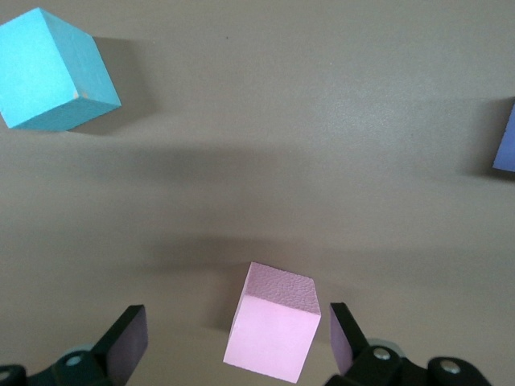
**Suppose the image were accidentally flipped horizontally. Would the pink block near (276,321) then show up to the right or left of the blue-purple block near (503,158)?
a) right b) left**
a

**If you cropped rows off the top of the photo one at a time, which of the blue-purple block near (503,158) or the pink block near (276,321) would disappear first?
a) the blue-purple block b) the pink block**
a

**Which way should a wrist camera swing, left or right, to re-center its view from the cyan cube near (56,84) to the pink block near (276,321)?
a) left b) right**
b

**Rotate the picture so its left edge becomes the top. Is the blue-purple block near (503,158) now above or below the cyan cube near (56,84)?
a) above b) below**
b

